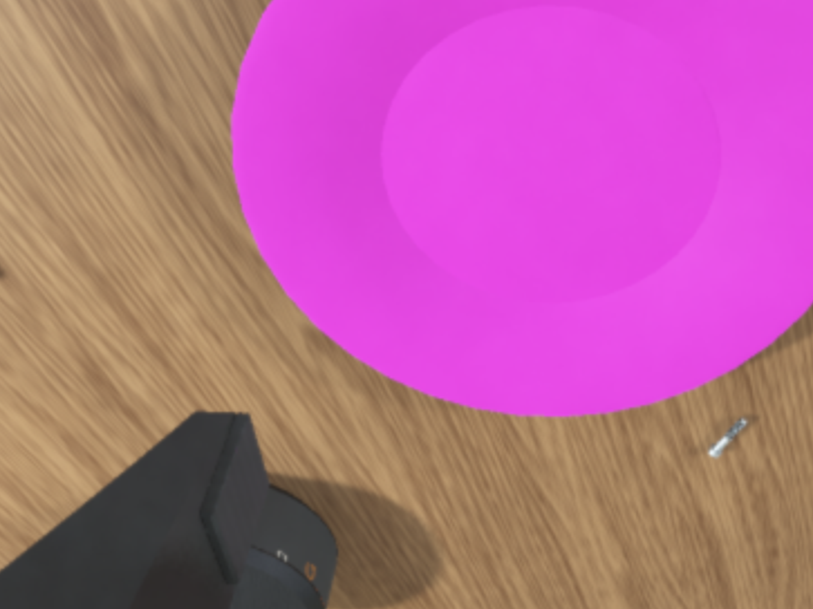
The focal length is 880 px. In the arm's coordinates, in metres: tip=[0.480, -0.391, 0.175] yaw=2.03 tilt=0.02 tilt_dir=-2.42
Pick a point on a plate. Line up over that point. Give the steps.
Plate: at (554, 135)
Going straight down, the gripper lands at: (573, 95)
Gap right in the picture ~ -0.005 m
Gap up in the picture ~ -0.012 m
Picture right, in the arm's axes = (cos(yaw), sin(yaw)) = (cos(2.03), sin(2.03)) = (-0.443, 0.896)
Picture up, in the arm's axes = (-sin(yaw), cos(yaw)) = (-0.896, -0.443)
Move = gap right * picture right + gap up * picture up = -0.005 * (-0.443, 0.896) + (-0.012) * (-0.896, -0.443) = (0.013, 0.001) m
Goal = tip + move = (0.480, -0.391) + (0.013, 0.001) = (0.493, -0.390) m
Length of the move = sqrt(0.013**2 + 0.001**2) = 0.013 m
Lined up before the move (within 0.02 m)? 0.013 < 0.02, so yes
